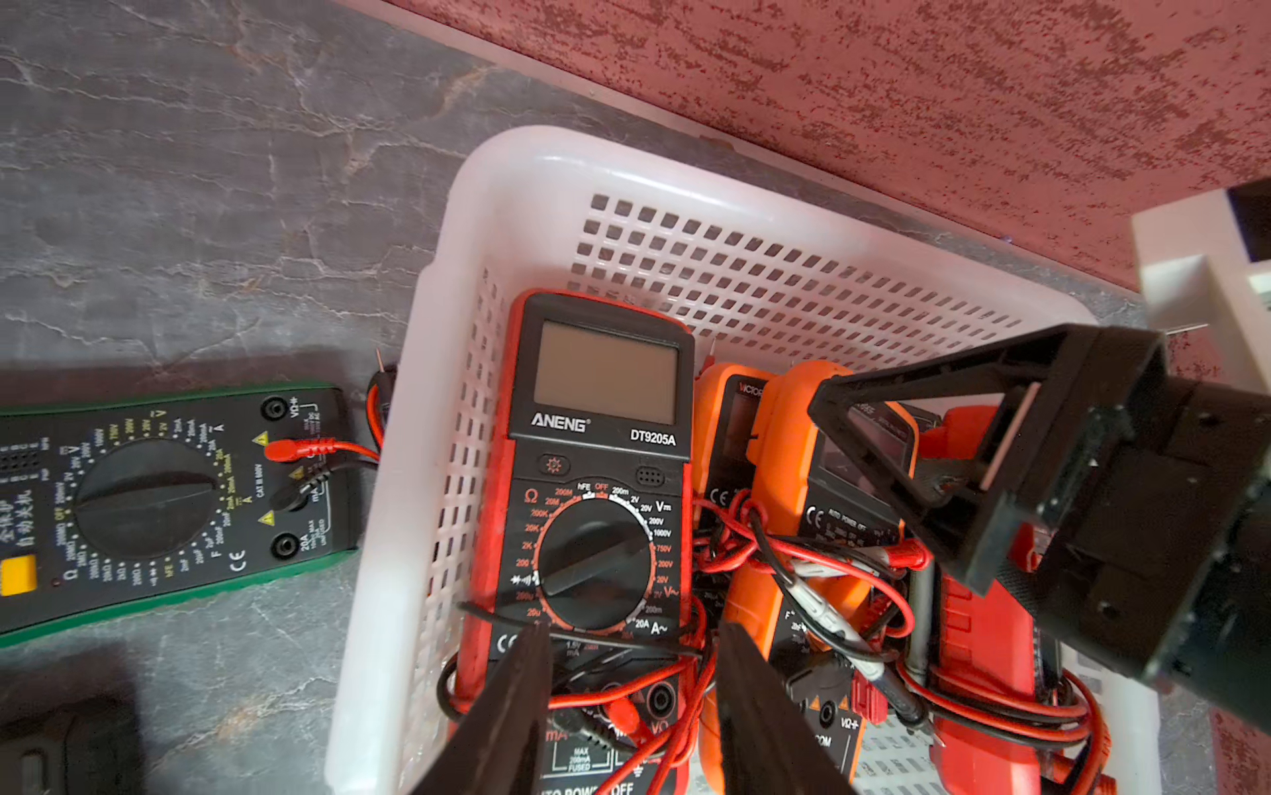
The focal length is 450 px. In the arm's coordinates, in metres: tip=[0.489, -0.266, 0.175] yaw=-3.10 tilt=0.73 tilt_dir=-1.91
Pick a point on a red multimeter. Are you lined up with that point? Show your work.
Red multimeter: at (598, 482)
Where the gripper would land if lowered vertically: (567, 579)
Gap right in the picture: about 0.012 m
Gap up in the picture: about 0.034 m
Picture right, in the arm's axes = (cos(yaw), sin(yaw)) = (cos(-3.10), sin(-3.10)) = (-0.999, -0.042)
Picture up, in the arm's axes = (-sin(yaw), cos(yaw)) = (0.042, -0.999)
Move = gap right * picture right + gap up * picture up = 0.012 * (-0.999, -0.042) + 0.034 * (0.042, -0.999) = (-0.011, -0.034) m
Goal = tip + move = (0.489, -0.266) + (-0.011, -0.034) = (0.478, -0.300) m
Distance to move = sqrt((-0.011)^2 + (-0.034)^2) = 0.036 m
Lined up (within 0.02 m)? 0.036 >= 0.02, so no
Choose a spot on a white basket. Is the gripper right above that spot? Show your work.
White basket: at (482, 226)
Where the gripper would land if lowered vertically: (567, 579)
Gap right in the picture: about -0.037 m
Gap up in the picture: about 0.119 m
Picture right, in the arm's axes = (cos(yaw), sin(yaw)) = (cos(-3.10), sin(-3.10)) = (-0.999, -0.042)
Picture up, in the arm's axes = (-sin(yaw), cos(yaw)) = (0.042, -0.999)
Move = gap right * picture right + gap up * picture up = -0.037 * (-0.999, -0.042) + 0.119 * (0.042, -0.999) = (0.042, -0.117) m
Goal = tip + move = (0.489, -0.266) + (0.042, -0.117) = (0.531, -0.383) m
Distance to move = sqrt(0.042^2 + (-0.117)^2) = 0.124 m
Lined up (within 0.02 m)? 0.124 >= 0.02, so no
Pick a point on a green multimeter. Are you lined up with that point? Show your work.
Green multimeter: at (171, 496)
Where the gripper would land if lowered vertically: (567, 579)
Gap right in the picture: about -0.151 m
Gap up in the picture: about 0.029 m
Picture right, in the arm's axes = (cos(yaw), sin(yaw)) = (cos(-3.10), sin(-3.10)) = (-0.999, -0.042)
Picture up, in the arm's axes = (-sin(yaw), cos(yaw)) = (0.042, -0.999)
Move = gap right * picture right + gap up * picture up = -0.151 * (-0.999, -0.042) + 0.029 * (0.042, -0.999) = (0.152, -0.023) m
Goal = tip + move = (0.489, -0.266) + (0.152, -0.023) = (0.641, -0.289) m
Distance to move = sqrt(0.152^2 + (-0.023)^2) = 0.154 m
Lined up (within 0.02 m)? 0.154 >= 0.02, so no
